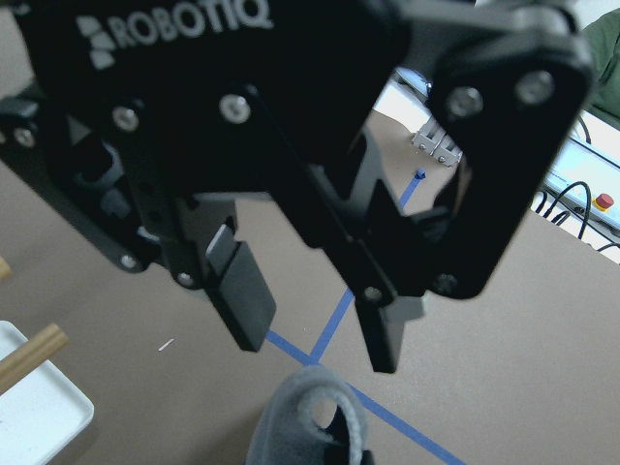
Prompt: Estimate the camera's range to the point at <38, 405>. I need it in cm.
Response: 32.0 cm.

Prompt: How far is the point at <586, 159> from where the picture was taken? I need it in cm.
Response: 95.1 cm.

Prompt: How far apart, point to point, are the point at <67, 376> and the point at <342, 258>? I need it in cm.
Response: 31.6 cm.

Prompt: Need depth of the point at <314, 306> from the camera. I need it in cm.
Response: 44.1 cm.

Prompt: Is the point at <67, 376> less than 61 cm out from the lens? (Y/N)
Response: Y.

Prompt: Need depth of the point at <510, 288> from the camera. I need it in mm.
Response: 540 mm.

